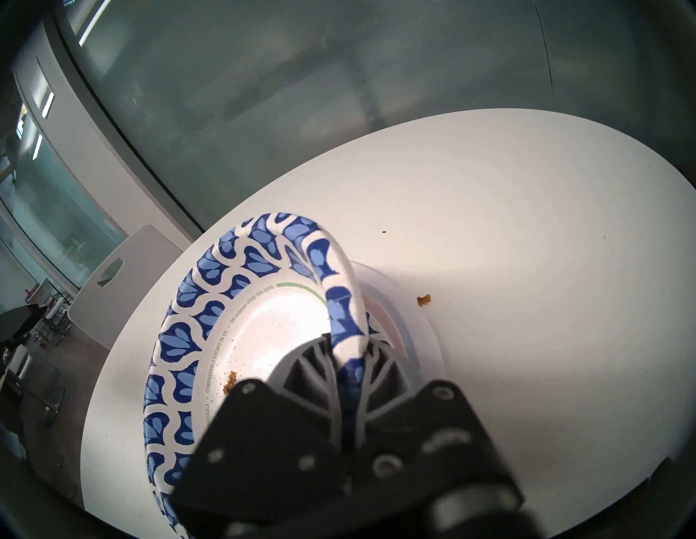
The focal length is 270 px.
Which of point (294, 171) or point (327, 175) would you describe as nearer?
point (327, 175)

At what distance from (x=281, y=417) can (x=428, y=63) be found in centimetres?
72.7

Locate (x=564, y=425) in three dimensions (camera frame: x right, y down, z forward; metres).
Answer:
(0.125, 0.093, 0.122)

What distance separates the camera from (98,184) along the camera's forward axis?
3.413ft

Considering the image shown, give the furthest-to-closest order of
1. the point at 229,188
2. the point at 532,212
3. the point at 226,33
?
the point at 229,188
the point at 226,33
the point at 532,212

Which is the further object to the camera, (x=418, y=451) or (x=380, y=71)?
(x=380, y=71)

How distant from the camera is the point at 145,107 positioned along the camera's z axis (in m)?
0.792

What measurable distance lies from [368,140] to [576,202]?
0.457 meters

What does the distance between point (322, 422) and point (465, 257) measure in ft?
0.707

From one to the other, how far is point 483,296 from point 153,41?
3.464 feet

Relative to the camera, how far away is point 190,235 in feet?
3.794

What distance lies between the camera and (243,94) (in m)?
0.710

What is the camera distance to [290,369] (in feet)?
0.284

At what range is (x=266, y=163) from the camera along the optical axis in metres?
0.871

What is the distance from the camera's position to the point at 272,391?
2.89 inches

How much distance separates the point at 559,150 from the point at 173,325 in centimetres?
45.7

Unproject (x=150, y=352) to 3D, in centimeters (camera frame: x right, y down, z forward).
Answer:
(-29.8, 13.7, 36.7)

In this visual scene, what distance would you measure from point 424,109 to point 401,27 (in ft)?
0.653

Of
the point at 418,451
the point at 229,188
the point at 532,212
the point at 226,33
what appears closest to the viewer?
the point at 418,451

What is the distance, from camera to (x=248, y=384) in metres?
0.075

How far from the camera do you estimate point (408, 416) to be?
0.214 feet

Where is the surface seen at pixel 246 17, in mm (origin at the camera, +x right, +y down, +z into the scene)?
(-244, -611, 547)

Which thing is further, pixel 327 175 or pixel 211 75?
pixel 211 75
